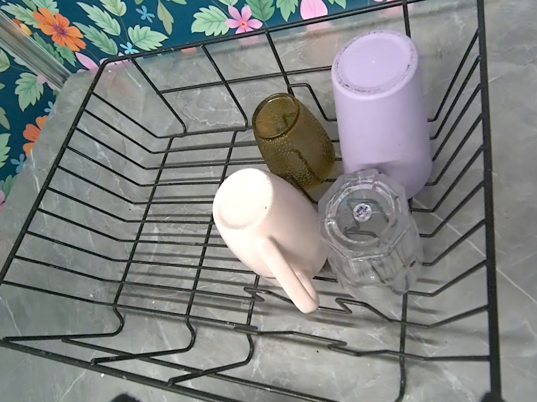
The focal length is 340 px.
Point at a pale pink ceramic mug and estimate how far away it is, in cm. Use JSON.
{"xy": [263, 223], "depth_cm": 24.8}
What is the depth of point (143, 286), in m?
0.430
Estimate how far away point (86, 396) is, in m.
0.397
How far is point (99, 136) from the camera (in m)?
0.594
